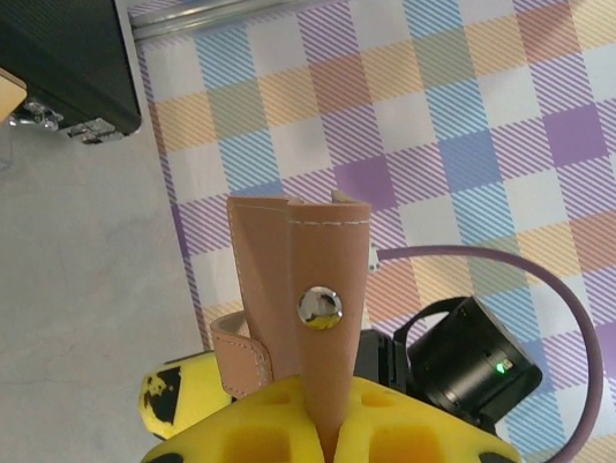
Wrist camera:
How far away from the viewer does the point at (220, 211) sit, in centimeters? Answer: 76.3
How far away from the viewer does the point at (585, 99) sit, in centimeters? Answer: 73.6
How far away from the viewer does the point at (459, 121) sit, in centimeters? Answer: 74.4
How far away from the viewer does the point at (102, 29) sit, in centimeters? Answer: 40.7
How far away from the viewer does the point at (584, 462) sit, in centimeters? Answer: 71.4
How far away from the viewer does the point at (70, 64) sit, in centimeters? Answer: 33.4
